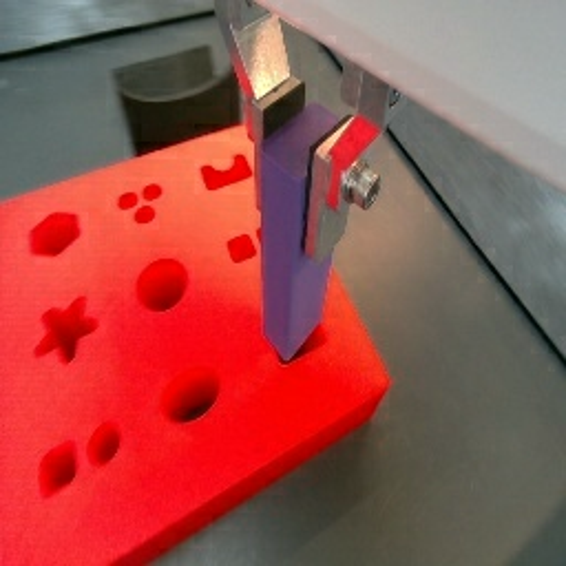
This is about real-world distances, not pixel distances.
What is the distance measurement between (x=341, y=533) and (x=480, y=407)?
0.14m

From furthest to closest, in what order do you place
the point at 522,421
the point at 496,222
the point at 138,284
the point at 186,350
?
the point at 496,222, the point at 522,421, the point at 138,284, the point at 186,350

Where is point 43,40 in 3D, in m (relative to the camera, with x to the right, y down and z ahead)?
(-0.314, -0.247, 0.462)

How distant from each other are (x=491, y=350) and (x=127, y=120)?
1.212 ft

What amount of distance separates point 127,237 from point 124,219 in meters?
0.01

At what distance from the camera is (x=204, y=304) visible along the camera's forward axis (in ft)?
0.80

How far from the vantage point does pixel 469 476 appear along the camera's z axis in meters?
0.25

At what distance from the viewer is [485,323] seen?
30.7 centimetres

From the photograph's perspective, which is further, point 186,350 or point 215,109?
point 215,109

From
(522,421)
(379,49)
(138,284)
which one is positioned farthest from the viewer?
(522,421)

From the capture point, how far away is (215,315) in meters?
0.24

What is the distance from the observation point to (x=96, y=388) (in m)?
0.21

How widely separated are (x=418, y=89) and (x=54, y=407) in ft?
0.75

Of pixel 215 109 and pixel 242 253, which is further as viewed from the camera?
pixel 215 109

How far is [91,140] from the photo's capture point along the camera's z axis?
1.277ft

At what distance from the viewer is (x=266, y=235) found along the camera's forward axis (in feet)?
0.47

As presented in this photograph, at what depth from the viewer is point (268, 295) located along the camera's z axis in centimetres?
17.1

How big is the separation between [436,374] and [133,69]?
0.40 meters

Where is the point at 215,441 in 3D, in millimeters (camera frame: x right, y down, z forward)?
(-36, 69, 203)

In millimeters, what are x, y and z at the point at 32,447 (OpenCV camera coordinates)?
(-139, 69, 195)

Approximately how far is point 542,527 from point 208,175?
0.32 metres

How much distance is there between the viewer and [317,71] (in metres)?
0.47

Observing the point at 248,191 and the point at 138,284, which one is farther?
the point at 248,191
